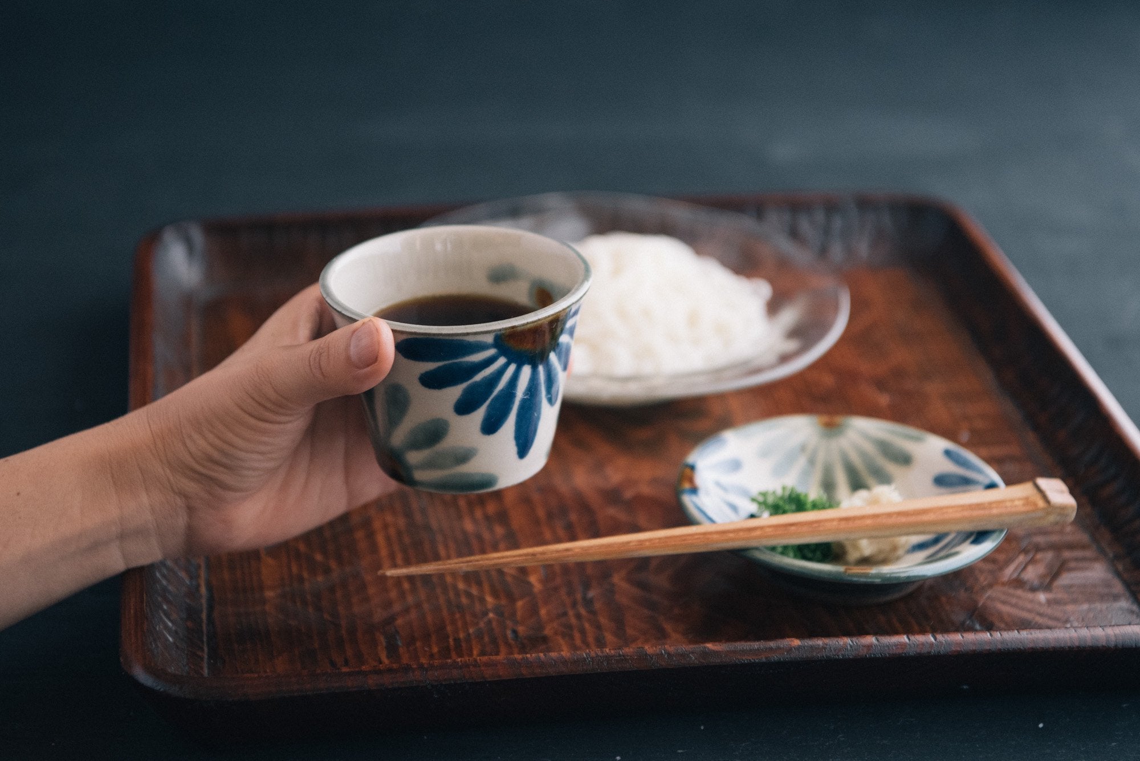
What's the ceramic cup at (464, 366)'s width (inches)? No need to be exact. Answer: 3 inches
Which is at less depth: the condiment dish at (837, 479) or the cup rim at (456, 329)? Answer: The cup rim
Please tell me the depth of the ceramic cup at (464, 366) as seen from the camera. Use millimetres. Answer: 475 millimetres
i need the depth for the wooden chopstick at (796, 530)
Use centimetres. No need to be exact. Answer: 50 centimetres
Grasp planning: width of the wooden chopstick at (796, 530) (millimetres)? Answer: 9 millimetres
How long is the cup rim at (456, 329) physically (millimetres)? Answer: 77 millimetres
